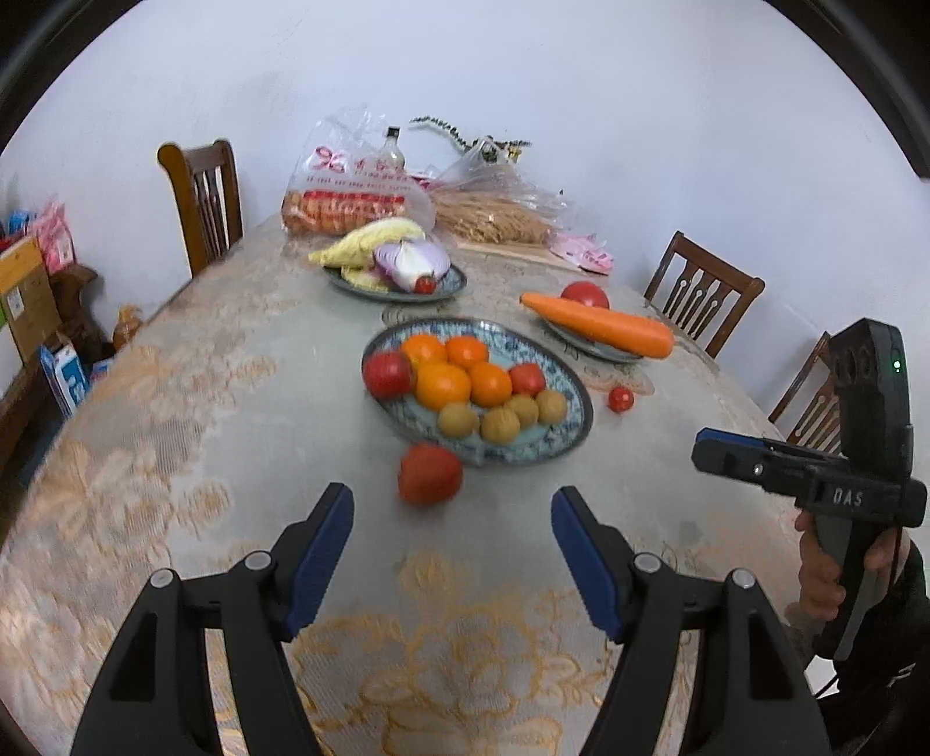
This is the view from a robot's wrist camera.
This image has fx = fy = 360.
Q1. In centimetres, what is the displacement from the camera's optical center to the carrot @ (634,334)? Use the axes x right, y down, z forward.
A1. (20.0, -6.8, 34.4)

